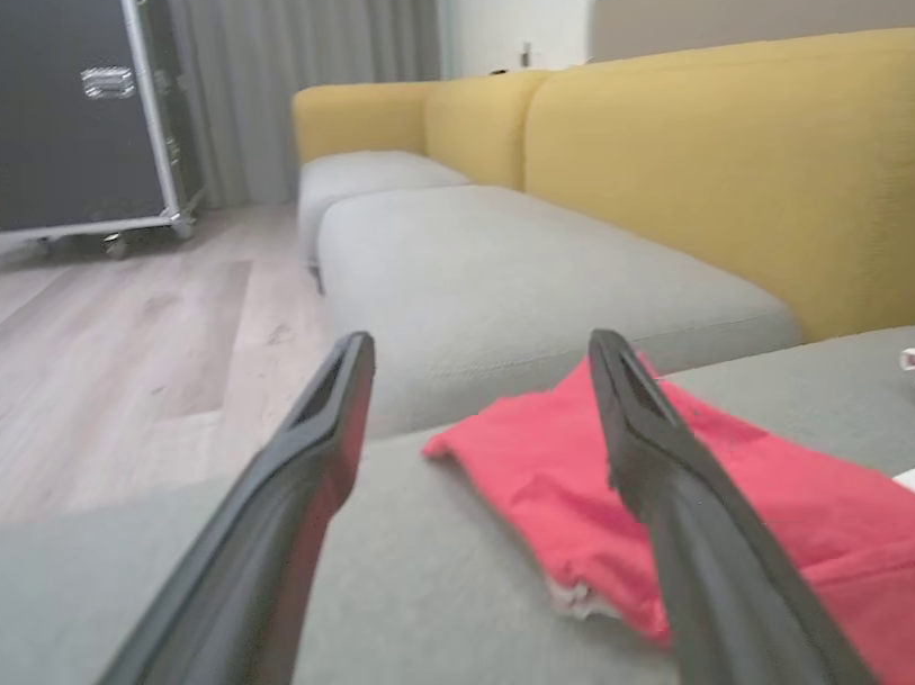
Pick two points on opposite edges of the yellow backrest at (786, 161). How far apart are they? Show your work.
True span ≈ 42.5 cm
Edge pixels: (775, 42), (801, 323)
Span in the image = √((801 - 775)² + (323 - 42)²) = 282 px
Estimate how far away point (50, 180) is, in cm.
204.7
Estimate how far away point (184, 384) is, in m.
1.240
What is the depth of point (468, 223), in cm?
105.4
